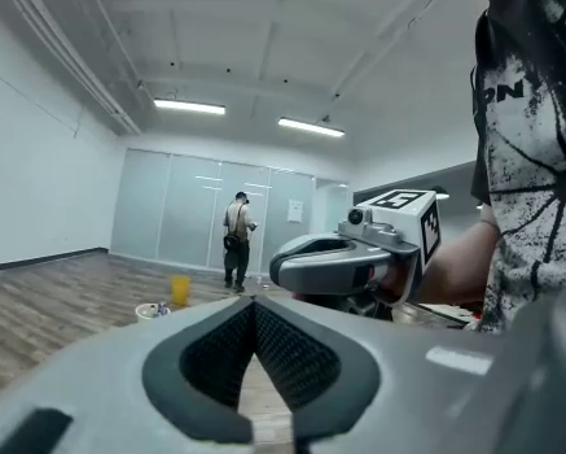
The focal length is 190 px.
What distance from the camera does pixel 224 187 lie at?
13.445ft

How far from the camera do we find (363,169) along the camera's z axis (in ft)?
15.86

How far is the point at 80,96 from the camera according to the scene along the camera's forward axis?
1733 mm

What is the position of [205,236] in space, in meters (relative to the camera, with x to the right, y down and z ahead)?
(-1.654, 0.235, 3.986)

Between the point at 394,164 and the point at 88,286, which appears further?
the point at 394,164

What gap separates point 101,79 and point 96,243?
10.710ft

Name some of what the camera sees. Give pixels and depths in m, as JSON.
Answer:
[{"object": "person", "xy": [237, 240], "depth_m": 3.154}]

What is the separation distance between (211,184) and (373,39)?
158.26 inches

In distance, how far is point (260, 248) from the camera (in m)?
4.36

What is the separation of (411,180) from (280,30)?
11.461 feet

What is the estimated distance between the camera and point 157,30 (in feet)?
5.58

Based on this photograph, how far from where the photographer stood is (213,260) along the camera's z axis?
404.4 cm

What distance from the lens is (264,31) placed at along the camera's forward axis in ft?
6.78

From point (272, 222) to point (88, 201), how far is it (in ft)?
12.80

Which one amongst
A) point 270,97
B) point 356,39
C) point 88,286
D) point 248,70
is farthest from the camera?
point 270,97

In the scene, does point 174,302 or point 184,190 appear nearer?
point 174,302

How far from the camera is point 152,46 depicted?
1.97 metres

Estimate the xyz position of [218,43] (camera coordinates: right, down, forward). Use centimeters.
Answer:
(-93.6, -295.5, 223.0)
